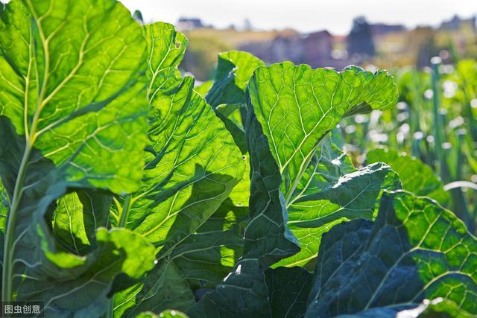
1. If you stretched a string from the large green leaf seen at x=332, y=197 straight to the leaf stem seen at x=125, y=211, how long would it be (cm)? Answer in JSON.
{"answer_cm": 34.3}
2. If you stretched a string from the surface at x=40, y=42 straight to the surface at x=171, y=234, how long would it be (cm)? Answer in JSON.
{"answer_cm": 37.7}
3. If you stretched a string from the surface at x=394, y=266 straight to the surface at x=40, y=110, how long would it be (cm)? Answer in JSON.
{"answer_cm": 53.1}
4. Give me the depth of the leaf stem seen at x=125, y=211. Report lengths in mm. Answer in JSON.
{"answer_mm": 1279}
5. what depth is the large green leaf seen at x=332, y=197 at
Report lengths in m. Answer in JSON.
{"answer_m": 1.378}
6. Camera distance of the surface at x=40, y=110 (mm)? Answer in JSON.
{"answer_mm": 1143}
